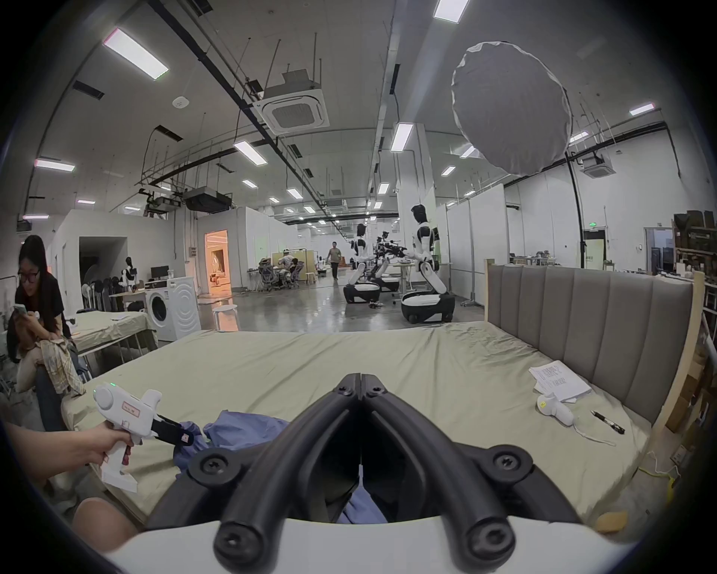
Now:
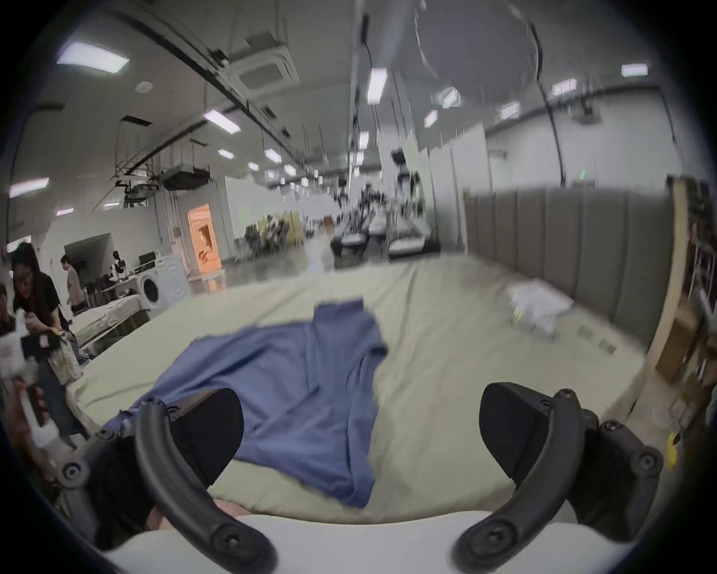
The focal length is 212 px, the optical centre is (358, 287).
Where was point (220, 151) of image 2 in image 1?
[244, 181]
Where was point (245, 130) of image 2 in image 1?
[271, 165]
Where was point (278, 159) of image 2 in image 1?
[299, 197]
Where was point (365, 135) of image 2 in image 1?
[385, 182]
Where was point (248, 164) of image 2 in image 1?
[269, 197]
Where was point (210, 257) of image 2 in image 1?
[222, 281]
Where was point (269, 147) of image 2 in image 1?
[292, 184]
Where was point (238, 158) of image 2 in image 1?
[261, 190]
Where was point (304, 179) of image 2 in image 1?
[321, 220]
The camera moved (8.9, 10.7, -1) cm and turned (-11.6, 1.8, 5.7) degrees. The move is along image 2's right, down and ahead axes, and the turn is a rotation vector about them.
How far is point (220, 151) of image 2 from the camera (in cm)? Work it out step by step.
Match in image 1: (244, 181)
Lens distortion: too large to triangulate
Estimated depth: about 667.4 cm
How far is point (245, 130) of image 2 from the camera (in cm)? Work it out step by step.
Match in image 1: (271, 165)
Lens distortion: too large to triangulate
Estimated depth: about 595.7 cm
